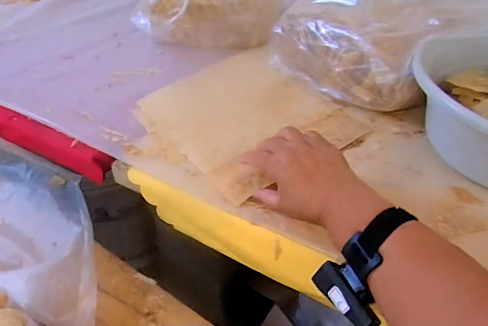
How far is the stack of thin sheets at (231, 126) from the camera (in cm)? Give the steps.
Edge pixels: (135, 109), (368, 131)
Actual size ≈ 38.7 cm
Size in pixels = √((368 - 135)² + (131 - 109)²) = 234 px
Focal length ≈ 390 px
Depth = focal length · actual size / size in pixels = 390 · 38.7 / 234 = 64.5 cm
